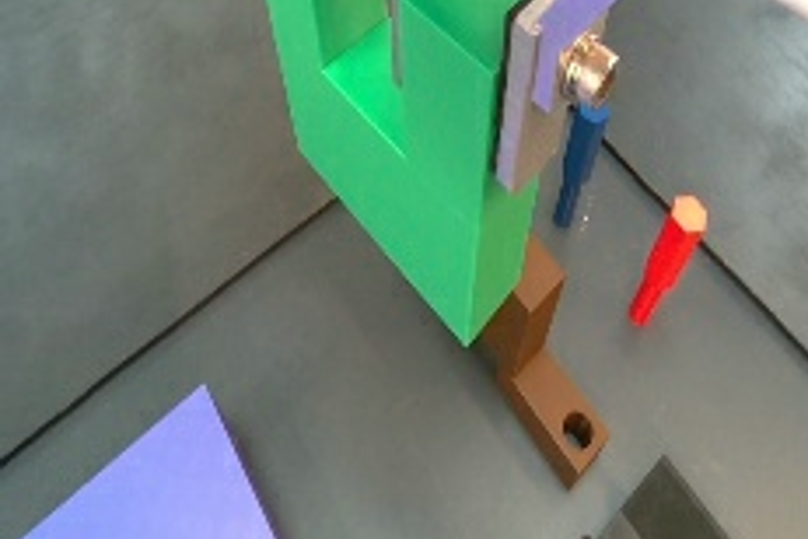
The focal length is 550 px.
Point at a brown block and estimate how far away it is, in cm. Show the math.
Pixel: (557, 418)
Edges: (529, 433), (584, 396)
Apparent size = √((584 − 529)² + (433 − 396)²) = 66 px
Real size ≈ 4.1 cm
Distance from the camera = focal length × real size ÷ apparent size = 550 × 4.1 ÷ 66 = 34.2 cm
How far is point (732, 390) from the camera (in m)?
0.395
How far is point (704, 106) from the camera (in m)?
0.440
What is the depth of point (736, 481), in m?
0.366
